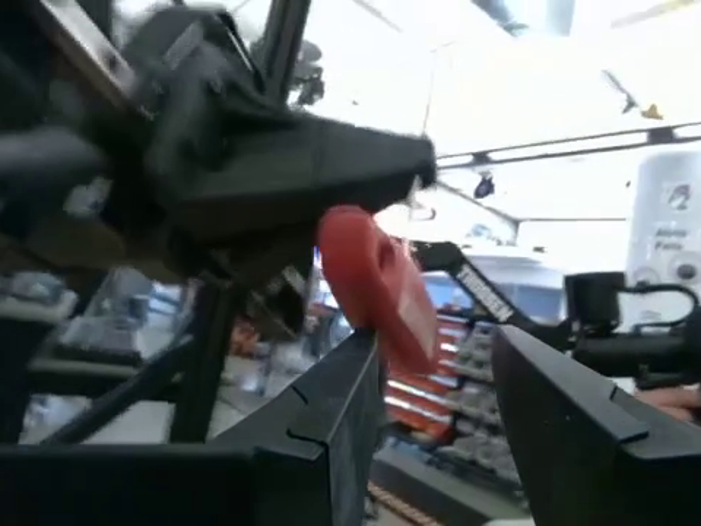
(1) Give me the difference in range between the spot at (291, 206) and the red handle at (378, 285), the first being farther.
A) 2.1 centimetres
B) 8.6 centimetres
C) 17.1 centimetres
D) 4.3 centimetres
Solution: D
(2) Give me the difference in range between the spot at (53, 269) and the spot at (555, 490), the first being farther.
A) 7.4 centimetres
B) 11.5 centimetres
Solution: B
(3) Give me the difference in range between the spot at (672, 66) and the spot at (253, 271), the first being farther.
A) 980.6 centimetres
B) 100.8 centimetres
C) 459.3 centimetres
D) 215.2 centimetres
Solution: D
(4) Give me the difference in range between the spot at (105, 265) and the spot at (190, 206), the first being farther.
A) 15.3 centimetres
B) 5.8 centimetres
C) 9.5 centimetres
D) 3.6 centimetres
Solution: D
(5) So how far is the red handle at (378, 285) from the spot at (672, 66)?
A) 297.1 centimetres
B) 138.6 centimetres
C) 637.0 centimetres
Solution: A
